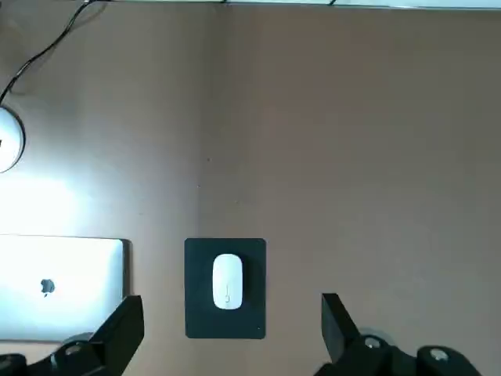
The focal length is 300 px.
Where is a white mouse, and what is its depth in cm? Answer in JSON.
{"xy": [227, 270], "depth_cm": 57.3}
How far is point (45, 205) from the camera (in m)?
0.613
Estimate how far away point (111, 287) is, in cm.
61.3
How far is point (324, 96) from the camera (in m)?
0.589
